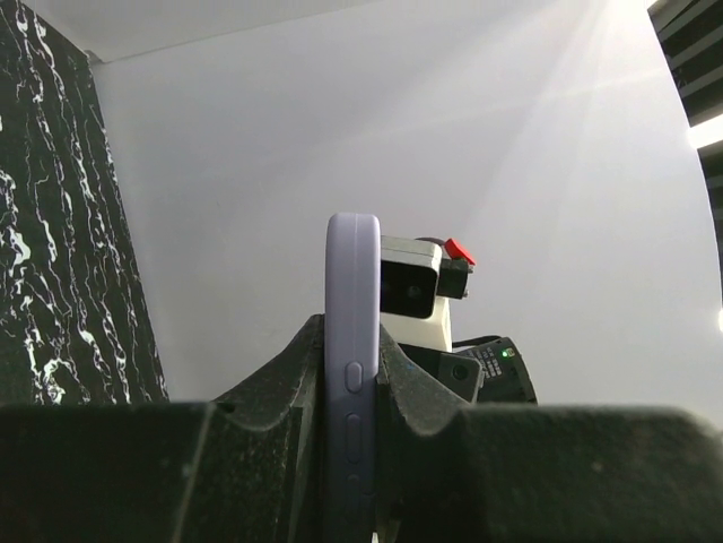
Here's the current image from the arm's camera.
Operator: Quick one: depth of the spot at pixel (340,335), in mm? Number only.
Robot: 100
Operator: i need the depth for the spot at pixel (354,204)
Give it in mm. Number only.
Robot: 765
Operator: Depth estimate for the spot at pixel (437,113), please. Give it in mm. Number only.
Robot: 762
